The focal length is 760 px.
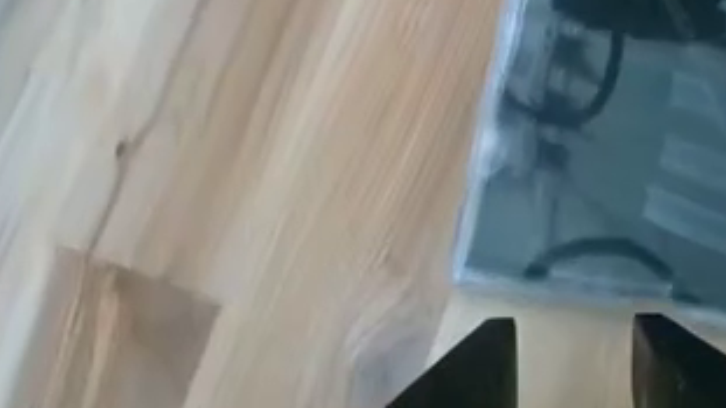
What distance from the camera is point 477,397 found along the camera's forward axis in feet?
0.252

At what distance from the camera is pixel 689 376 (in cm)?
7.7

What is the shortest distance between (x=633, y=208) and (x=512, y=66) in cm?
3.9

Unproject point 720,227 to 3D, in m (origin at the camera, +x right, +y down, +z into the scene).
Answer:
(0.068, 0.004, 0.134)

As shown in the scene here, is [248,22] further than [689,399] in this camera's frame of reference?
Yes

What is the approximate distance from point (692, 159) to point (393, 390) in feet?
0.240

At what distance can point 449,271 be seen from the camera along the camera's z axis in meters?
0.148

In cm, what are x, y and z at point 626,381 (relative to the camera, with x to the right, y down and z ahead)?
(4.8, 3.3, 13.2)

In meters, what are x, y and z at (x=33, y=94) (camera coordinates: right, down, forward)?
(-0.072, -0.025, 0.187)

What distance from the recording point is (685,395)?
75 millimetres

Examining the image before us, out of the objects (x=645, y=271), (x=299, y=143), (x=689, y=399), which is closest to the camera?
(x=689, y=399)

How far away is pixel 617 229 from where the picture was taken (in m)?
0.140

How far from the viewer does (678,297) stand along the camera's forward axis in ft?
0.436

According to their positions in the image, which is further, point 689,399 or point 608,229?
point 608,229

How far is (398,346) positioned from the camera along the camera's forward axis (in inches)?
5.77

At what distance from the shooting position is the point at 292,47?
172mm

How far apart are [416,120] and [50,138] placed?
0.083m

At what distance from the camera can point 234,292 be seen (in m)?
0.160

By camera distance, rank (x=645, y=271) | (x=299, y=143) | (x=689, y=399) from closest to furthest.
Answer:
(x=689, y=399)
(x=645, y=271)
(x=299, y=143)

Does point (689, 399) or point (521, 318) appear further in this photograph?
point (521, 318)

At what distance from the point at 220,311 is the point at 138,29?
6.9 cm

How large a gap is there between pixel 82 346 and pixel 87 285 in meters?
0.013

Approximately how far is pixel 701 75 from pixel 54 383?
0.145 metres
